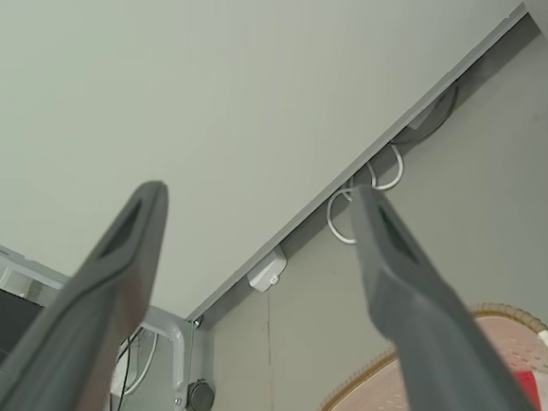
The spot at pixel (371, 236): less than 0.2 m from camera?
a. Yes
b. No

a. Yes

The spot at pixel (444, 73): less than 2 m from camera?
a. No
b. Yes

b. Yes

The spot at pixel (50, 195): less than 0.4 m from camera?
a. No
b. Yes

a. No

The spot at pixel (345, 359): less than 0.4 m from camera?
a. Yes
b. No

b. No

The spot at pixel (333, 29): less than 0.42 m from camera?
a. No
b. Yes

a. No

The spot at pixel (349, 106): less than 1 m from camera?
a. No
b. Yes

b. Yes

